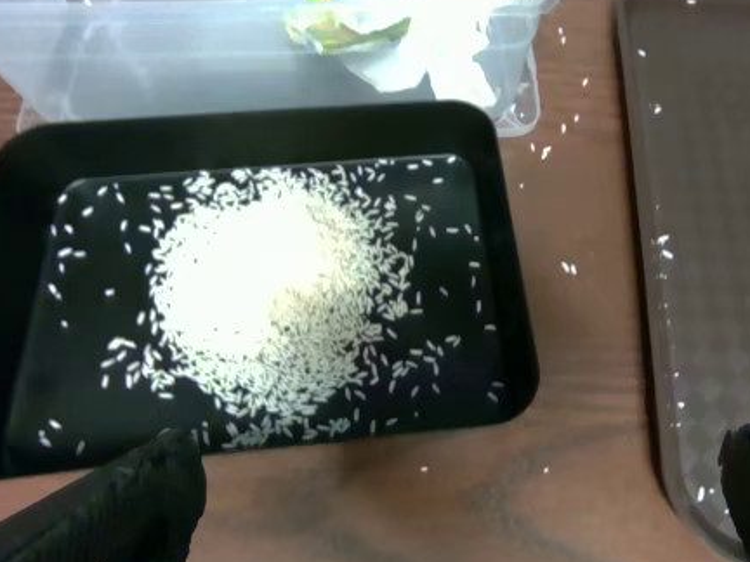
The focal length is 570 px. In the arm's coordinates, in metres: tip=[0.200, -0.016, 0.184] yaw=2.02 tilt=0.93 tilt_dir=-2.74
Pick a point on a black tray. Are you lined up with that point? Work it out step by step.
Black tray: pixel (16, 372)
Going straight down, the gripper lands at: (429, 515)
Gap right in the image ≈ -0.212 m
Gap up in the image ≈ 0.064 m
Image right, in the arm's axes = (cos(yaw), sin(yaw)) = (cos(2.02), sin(2.02)) = (-0.434, 0.901)
Image up, in the arm's axes = (-sin(yaw), cos(yaw)) = (-0.901, -0.434)
Move = gap right × image right + gap up × image up = -0.212 × (-0.434, 0.901) + 0.064 × (-0.901, -0.434) = (0.034, -0.219) m
Goal = tip + move = (0.200, -0.016) + (0.034, -0.219) = (0.234, -0.235) m
Distance to move = √(0.034² + (-0.219)²) = 0.222 m
Lined up (within 0.02 m)? 0.222 ≥ 0.02, so no
